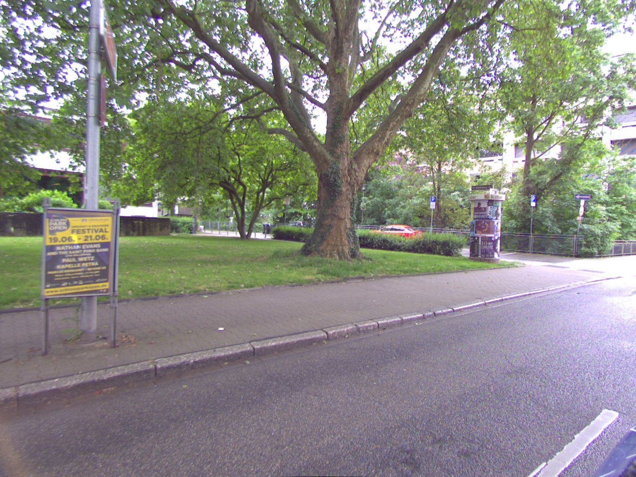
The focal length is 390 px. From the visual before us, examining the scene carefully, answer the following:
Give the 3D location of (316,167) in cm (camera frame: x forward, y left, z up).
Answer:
(1360, 5, 238)

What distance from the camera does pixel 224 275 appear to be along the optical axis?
9.07 meters

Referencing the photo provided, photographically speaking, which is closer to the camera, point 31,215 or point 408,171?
point 31,215

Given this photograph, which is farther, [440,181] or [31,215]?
[440,181]

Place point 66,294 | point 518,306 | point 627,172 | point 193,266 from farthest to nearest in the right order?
point 627,172 > point 193,266 > point 518,306 > point 66,294

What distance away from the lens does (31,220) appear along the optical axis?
21555 mm

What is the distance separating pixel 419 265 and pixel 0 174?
13718 mm

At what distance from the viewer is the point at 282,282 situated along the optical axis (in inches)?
348

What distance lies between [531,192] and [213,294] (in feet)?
78.8

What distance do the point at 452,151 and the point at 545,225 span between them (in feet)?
32.7

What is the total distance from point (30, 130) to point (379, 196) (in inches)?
1048

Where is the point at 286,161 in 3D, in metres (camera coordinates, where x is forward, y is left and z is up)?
(25.81, 2.08, 4.82)

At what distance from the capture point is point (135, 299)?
6.84m

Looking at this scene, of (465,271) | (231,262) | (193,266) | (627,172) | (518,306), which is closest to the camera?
(518,306)

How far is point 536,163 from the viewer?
27.2m

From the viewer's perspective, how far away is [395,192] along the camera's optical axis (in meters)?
38.9

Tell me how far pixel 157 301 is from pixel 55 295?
2.61 metres

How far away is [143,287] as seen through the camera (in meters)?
7.41

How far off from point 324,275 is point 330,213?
2.91m

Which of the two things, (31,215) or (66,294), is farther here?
(31,215)

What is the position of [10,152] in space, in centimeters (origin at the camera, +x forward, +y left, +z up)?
(1252, 962, 259)

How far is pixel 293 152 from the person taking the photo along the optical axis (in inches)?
1014

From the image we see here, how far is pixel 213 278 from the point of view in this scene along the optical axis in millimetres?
8644
